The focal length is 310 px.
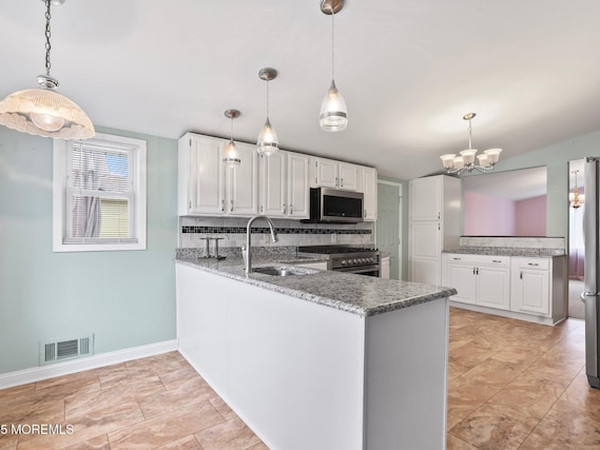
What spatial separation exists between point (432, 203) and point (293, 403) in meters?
4.46

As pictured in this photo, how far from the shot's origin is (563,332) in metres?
3.63

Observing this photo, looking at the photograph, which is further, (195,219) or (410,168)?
(410,168)

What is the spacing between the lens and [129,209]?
297 centimetres

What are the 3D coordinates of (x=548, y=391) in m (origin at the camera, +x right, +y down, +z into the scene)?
(1.86, 1.24, 2.27)

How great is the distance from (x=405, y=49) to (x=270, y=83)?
3.30 feet

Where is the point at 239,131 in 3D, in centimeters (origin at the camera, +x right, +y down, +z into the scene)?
(-61, -95, 315)

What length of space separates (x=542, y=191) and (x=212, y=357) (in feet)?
16.5

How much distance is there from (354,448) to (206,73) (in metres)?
2.35

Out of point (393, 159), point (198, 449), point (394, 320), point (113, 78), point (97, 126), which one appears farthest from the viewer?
point (393, 159)

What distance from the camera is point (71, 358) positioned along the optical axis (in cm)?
264

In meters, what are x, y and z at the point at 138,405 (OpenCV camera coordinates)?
(-1.10, 1.23, 2.13)

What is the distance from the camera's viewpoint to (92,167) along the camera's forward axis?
9.15ft

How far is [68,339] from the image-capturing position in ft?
8.64

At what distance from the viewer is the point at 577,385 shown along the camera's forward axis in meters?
2.35

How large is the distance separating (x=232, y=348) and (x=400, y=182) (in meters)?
4.36

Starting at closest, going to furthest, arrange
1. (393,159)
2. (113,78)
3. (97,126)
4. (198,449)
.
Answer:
(198,449) < (113,78) < (97,126) < (393,159)

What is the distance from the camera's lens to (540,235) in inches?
177

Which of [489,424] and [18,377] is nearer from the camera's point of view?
[489,424]

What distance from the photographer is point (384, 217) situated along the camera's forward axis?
5.17 m

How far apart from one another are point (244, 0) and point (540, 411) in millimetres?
3085

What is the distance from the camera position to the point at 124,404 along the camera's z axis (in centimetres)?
214

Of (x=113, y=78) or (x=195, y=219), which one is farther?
(x=195, y=219)
